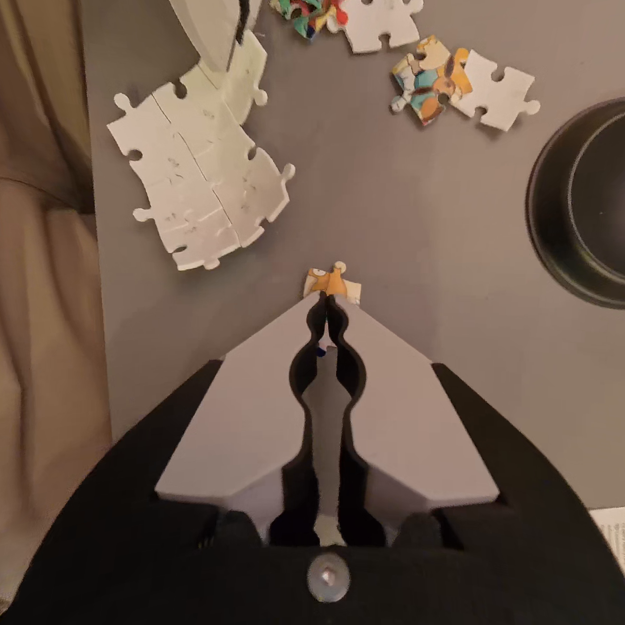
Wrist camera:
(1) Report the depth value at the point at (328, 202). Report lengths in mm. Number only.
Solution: 162
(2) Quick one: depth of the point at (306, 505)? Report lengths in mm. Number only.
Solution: 158
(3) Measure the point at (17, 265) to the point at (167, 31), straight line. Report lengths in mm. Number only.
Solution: 139
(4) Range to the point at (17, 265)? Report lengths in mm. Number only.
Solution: 199
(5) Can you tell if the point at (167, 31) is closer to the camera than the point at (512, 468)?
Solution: no
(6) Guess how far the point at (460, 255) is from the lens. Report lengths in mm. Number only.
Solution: 159
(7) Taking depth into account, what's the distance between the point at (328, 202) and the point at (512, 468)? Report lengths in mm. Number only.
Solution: 128
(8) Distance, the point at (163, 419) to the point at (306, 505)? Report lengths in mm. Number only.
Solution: 106
